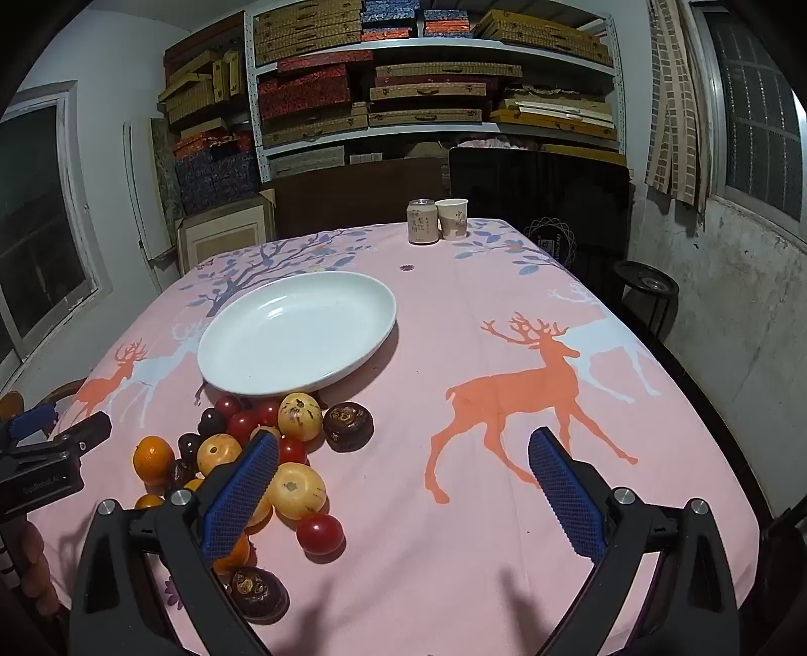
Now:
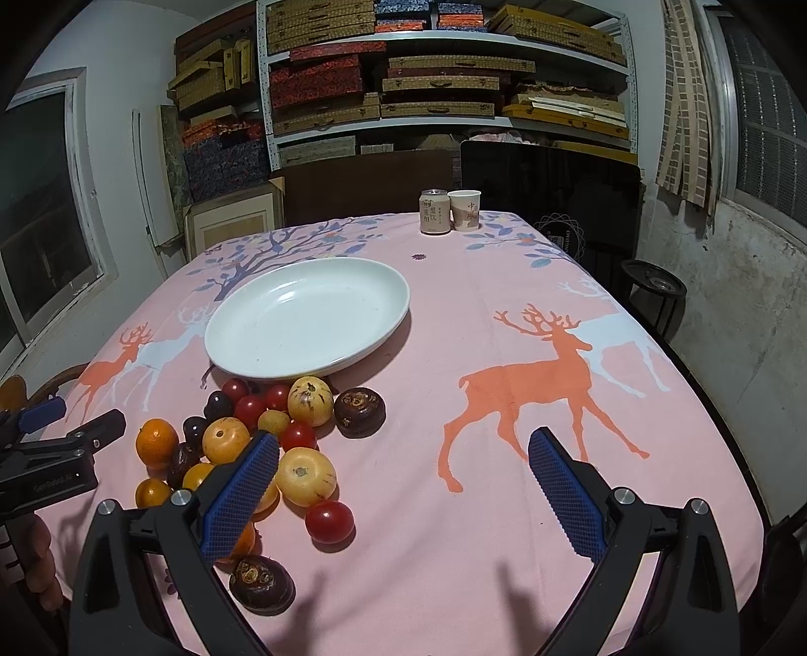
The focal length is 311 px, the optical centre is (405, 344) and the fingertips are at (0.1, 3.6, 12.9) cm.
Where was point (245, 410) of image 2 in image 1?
[238, 426]
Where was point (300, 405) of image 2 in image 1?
[290, 421]
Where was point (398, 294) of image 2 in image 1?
[385, 307]
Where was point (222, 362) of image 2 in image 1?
[214, 379]
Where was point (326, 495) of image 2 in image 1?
[316, 508]
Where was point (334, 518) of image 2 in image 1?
[324, 530]
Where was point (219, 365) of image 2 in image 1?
[212, 382]
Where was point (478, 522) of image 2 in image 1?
[466, 532]
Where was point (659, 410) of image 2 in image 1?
[649, 414]
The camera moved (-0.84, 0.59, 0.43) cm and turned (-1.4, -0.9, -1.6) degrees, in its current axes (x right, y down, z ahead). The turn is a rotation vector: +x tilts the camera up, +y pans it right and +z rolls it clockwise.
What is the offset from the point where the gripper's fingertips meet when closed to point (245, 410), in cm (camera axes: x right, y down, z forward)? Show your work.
Match in image 1: (238, 426)
Lens distortion: too large to triangulate
Depth ≈ 23.9 cm
Right of the camera ≈ -13.8 cm
Down from the camera ≈ 5.7 cm
Offset = (right, down, depth) - fingertips = (-13.8, 5.7, 23.9) - (0.1, 3.6, 12.9) = (-13.9, 2.1, 11.0) cm
Would the fingertips close on that exact spot? no
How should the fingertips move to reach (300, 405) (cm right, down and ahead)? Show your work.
Match in image 1: (290, 421)
Lens distortion: small
Corrected for the turn = (290, 421) rotated by (1.4, 0.9, 1.6) degrees = (294, 409)
Shift in x = 294 - 300 = -6 px, too small to triangulate
Depth ≈ 23.0 cm
Right of the camera ≈ -8.2 cm
Down from the camera ≈ 4.8 cm
Offset = (right, down, depth) - fingertips = (-8.2, 4.8, 23.0) - (0.1, 3.6, 12.9) = (-8.3, 1.2, 10.1) cm
Would the fingertips close on that exact spot? no
